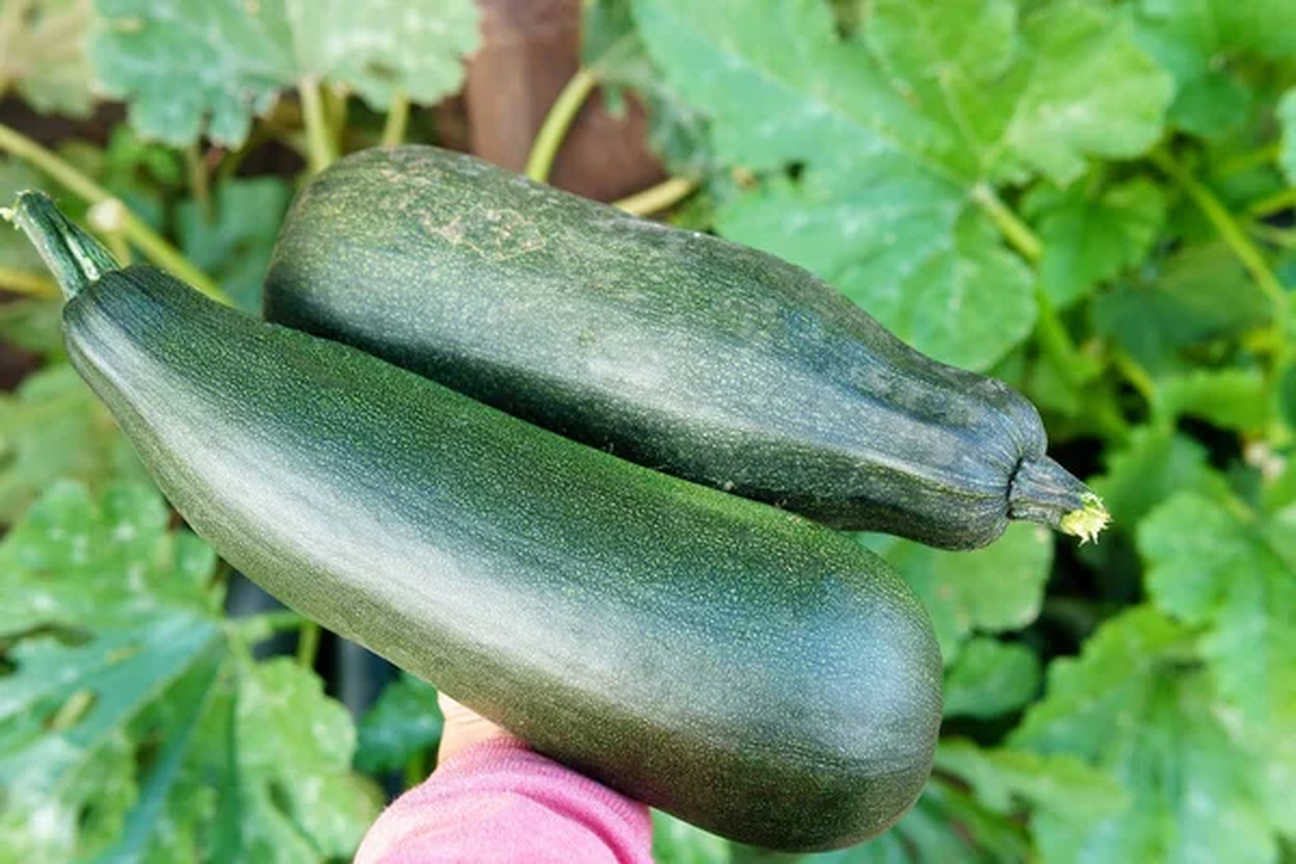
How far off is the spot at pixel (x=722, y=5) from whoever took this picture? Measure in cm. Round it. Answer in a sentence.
From the viewpoint of this photo, the spot at pixel (x=722, y=5) is 59 cm away.
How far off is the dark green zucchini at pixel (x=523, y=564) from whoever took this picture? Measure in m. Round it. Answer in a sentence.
From where the picture was taken, the dark green zucchini at pixel (x=523, y=564) is about 0.44 m away.
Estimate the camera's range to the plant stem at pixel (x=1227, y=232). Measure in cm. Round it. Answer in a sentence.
Looking through the camera, the plant stem at pixel (x=1227, y=232) is about 66 cm away.
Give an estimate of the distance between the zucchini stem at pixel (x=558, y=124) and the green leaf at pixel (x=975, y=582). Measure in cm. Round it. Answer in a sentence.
Taking depth into account, the zucchini stem at pixel (x=558, y=124) and the green leaf at pixel (x=975, y=582) are 28 cm apart.
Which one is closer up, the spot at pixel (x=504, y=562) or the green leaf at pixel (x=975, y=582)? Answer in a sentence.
Of the spot at pixel (x=504, y=562) and the green leaf at pixel (x=975, y=582), nearest the camera position is the spot at pixel (x=504, y=562).
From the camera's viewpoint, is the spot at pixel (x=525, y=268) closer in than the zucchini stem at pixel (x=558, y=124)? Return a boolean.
True
